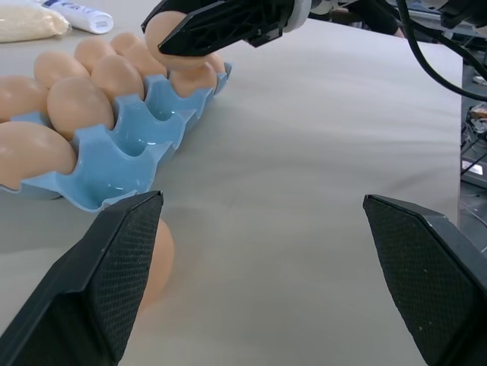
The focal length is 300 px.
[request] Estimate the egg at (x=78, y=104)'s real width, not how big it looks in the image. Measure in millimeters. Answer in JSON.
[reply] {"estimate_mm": 37}
